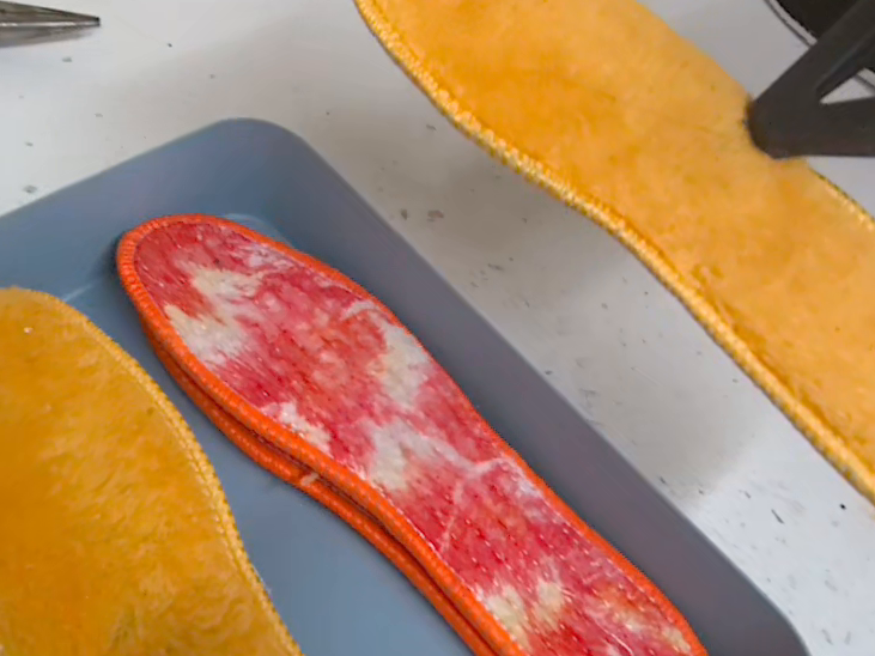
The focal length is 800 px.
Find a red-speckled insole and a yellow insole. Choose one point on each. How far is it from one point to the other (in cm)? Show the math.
Red-speckled insole: pixel (286, 348), depth ≈ 27.6 cm
Yellow insole: pixel (550, 64), depth ≈ 23.7 cm
Difference in the image plane ≈ 11.1 cm
Depth difference = 27.6 - 23.7 = 3.9 cm
Straight-line distance = √(difference in the image plane² + depth difference²) = √(11.1² + 3.9²) = 11.8 cm
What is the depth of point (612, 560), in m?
0.258
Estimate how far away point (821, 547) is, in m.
0.299
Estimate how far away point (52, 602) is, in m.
0.209
